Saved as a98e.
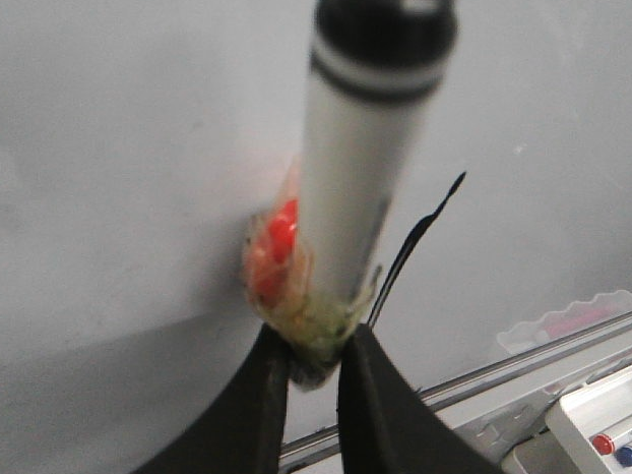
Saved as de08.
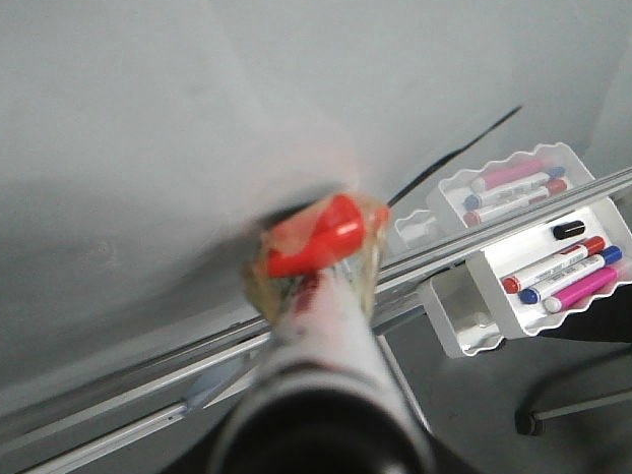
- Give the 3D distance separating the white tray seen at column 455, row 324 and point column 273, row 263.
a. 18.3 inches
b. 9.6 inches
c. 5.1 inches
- a.
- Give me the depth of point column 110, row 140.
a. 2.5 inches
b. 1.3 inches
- a.
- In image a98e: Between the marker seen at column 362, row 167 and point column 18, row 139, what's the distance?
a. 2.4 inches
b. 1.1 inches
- a.
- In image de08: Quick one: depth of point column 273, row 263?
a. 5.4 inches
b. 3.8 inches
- b.
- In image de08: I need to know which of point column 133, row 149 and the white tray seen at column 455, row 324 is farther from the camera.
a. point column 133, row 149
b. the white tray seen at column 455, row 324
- b.
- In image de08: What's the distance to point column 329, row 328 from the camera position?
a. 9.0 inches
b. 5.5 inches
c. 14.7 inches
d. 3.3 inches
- d.
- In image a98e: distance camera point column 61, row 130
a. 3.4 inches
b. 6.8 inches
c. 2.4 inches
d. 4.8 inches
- a.
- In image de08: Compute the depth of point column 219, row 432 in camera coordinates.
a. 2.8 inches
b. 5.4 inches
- a.
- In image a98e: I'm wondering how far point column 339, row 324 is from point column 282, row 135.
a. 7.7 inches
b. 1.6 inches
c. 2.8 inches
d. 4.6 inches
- b.
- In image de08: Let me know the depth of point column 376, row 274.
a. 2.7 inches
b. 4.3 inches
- b.
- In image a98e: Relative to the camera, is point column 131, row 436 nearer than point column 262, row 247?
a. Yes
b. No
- b.
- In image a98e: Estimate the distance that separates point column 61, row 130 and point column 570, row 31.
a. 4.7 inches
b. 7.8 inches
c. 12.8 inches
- a.
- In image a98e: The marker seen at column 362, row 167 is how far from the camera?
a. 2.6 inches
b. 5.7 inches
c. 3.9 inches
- c.
